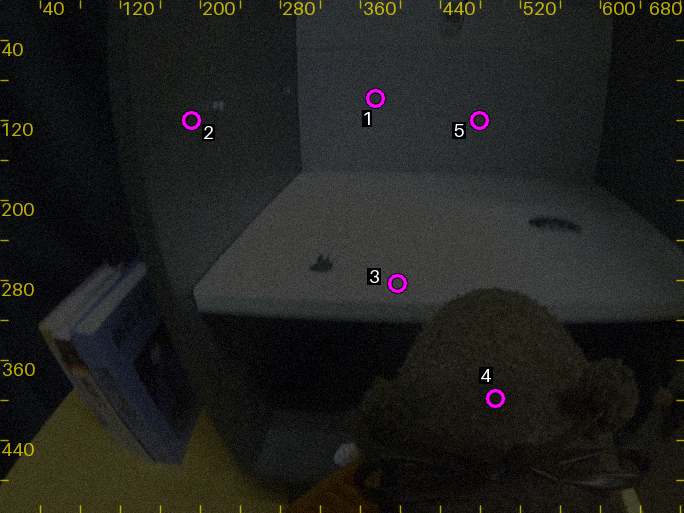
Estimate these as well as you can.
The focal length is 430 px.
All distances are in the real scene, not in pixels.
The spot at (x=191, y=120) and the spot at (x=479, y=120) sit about 12 inches from each other.
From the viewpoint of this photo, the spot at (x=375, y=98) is 17 inches away.
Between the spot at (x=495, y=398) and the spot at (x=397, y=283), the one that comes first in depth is the spot at (x=495, y=398).
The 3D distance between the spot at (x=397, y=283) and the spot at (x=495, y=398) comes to 5 inches.
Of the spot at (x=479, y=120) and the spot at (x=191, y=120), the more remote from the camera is the spot at (x=479, y=120).
